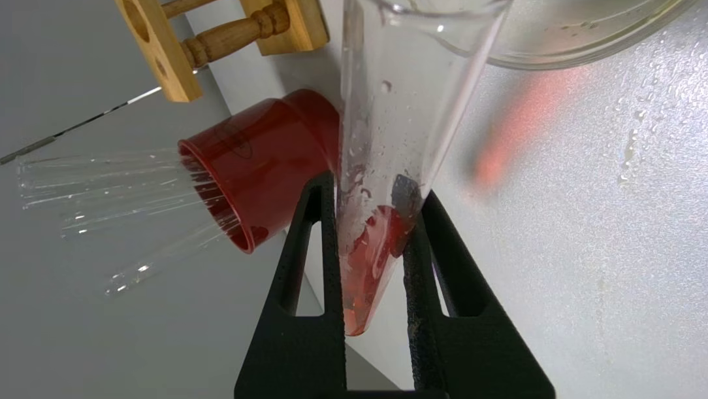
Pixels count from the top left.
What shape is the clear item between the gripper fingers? a tapered cone
What's the camera's distance to pixel (151, 260) (mm)? Tell me briefly. Along the camera's viewing axis, pixel (151, 260) is 423 millimeters out.
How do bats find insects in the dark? Many bats make high-pitched calls and listen for the echoes.
Tell me how far into the scene pixel (627, 260) sits, measured from the camera. Give it in mm. Tell me briefly. In camera coordinates, pixel (627, 260) has a depth of 167 millimeters.
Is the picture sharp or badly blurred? mostly sharp
Estimate depth: the dark red cup at (268, 159). Give it in mm. Use a full sentence. Along the camera's viewing axis, the dark red cup at (268, 159) is 239 millimeters out.
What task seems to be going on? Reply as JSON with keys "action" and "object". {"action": "holding", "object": "clear tapered container"}
Estimate the camera's range to pixel (208, 310). Give it in mm. Use a full sentence. The estimated depth of pixel (208, 310) from the camera is 475 millimeters.
